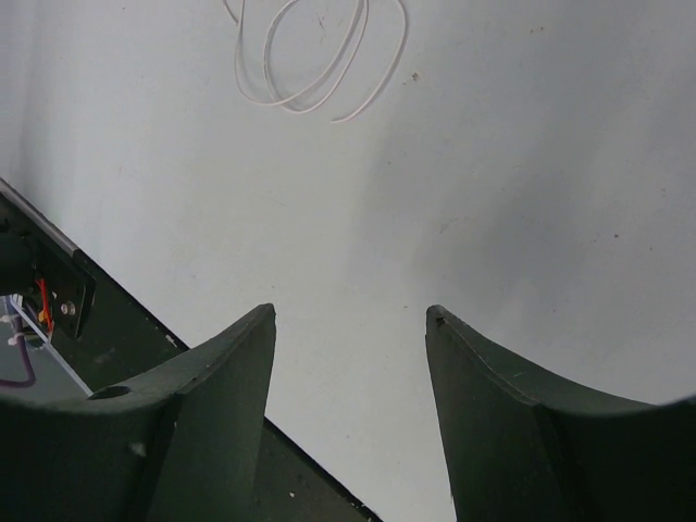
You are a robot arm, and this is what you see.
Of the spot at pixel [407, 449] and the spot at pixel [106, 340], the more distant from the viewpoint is the spot at pixel [106, 340].
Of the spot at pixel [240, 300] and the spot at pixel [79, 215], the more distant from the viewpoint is the spot at pixel [79, 215].
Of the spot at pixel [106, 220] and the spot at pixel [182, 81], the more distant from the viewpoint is the spot at pixel [106, 220].
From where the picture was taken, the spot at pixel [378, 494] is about 27 cm away.
